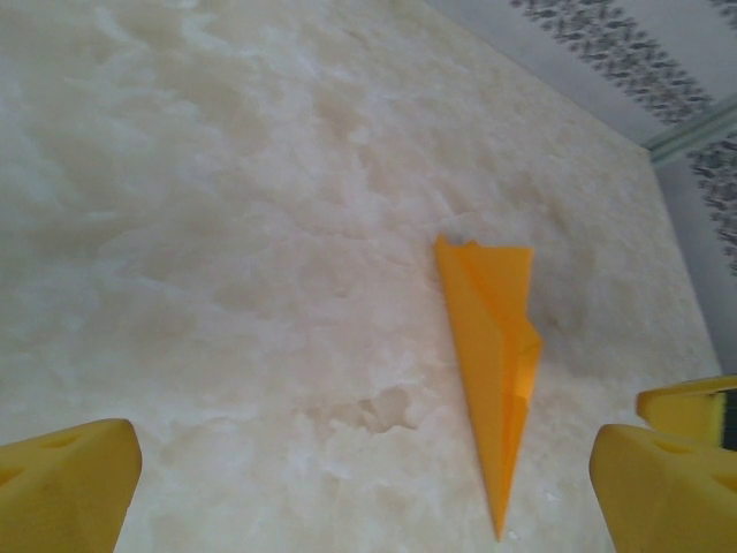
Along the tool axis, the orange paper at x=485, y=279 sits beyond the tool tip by 21.1 cm.
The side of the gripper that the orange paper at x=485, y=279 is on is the right.
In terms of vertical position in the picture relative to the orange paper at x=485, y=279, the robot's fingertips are further down.
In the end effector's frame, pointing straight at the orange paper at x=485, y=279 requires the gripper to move down.
